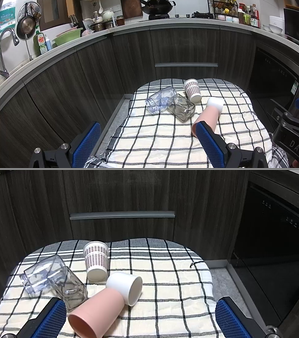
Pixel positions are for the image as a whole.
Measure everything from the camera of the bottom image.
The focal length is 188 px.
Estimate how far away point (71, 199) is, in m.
0.957
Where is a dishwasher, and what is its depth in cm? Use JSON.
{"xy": [281, 250], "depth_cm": 63.9}
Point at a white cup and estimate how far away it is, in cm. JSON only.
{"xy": [124, 287], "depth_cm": 37.9}
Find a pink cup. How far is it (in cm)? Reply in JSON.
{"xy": [96, 317], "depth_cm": 30.7}
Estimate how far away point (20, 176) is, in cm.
85.6
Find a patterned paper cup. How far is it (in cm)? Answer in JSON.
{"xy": [96, 261], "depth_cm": 46.7}
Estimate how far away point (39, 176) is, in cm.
87.0
